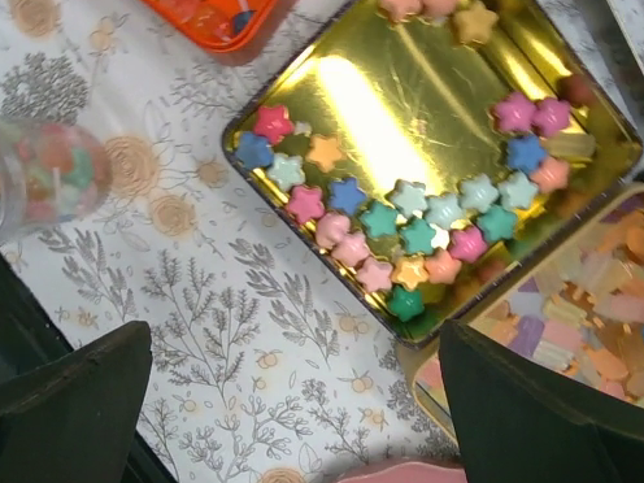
How far apart are the surface at 85,282 and the surface at 261,72 in real space, point to point, in inches? Just the number. Answer: 7.2
Range to the surface at 608,227, in inches? Just the number. Answer: 12.4
Looking at this photo, what's the depth of the surface at 85,282, in inches? Just the number. Answer: 13.4
please estimate depth for the surface at 261,72
Report lengths in inches. Just the number. Answer: 12.6
